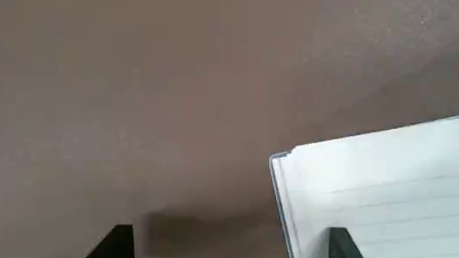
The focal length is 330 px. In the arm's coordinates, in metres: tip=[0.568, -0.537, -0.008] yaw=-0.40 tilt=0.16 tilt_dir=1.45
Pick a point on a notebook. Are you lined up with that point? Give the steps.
Notebook: at (426, 196)
Where the gripper would land: (232, 230)
Offset right in the picture ≈ 0.083 m
Offset up in the picture ≈ 0.019 m
Picture right, in the arm's axes = (cos(yaw), sin(yaw)) = (cos(-0.40), sin(-0.40)) = (0.921, -0.389)
Picture up, in the arm's axes = (-sin(yaw), cos(yaw)) = (0.389, 0.921)
Move = offset right * picture right + offset up * picture up = 0.083 * (0.921, -0.389) + 0.019 * (0.389, 0.921) = (0.084, -0.015) m
New position = tip + move = (0.568, -0.537) + (0.084, -0.015) = (0.652, -0.552) m
Distance to move = sqrt(0.084^2 + (-0.015)^2) = 0.085 m
Lined up (within 0.02 m)? 0.085 >= 0.02, so no
